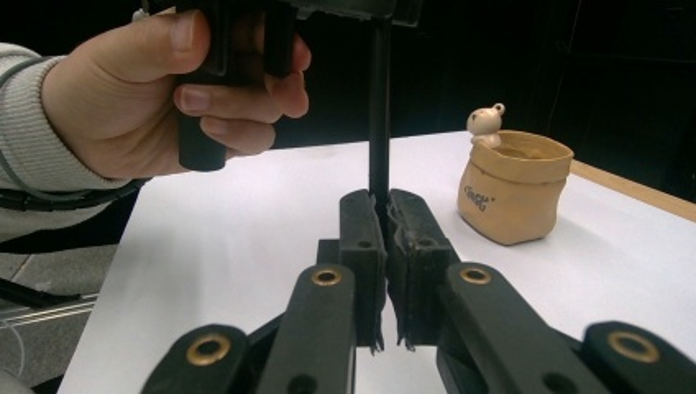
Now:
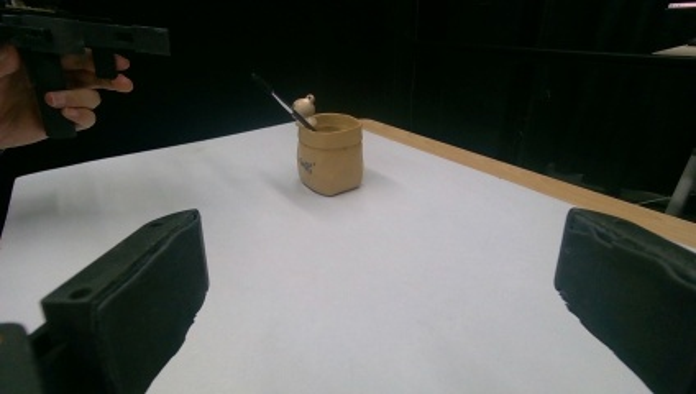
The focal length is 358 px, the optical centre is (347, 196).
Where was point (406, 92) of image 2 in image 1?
[543, 112]
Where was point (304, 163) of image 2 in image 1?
[474, 195]
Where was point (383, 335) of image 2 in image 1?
out of view
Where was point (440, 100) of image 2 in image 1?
[586, 125]
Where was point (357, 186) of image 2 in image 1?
[543, 236]
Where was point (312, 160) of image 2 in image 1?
[491, 193]
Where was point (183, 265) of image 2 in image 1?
on the gripper
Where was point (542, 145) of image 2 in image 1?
out of view
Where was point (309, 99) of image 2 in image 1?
[497, 110]
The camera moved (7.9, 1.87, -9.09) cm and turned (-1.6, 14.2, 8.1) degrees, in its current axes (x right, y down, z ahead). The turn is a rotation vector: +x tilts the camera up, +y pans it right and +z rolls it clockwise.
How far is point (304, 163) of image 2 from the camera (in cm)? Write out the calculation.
Same point in image 1: (474, 195)
Lens distortion: small
With the camera's turn undone = (474, 195) rotated by (1.6, -14.2, -8.1) degrees = (379, 174)
Disparity in x = 379 - 304 = 75 px
Pixels from centre = 379 - 347 = 32 px
Depth = (focal length * move right - pixels from centre * move ahead) / disparity = (358 * 7.9 - 32 * (-9.09)) / 75 = (2828.2 - (-290.88)) / 75 = 3119.08 / 75 = 41.6 cm
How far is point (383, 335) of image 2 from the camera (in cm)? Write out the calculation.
Same point in image 1: out of view, so can't triangulate
Depth: about 23.5 cm
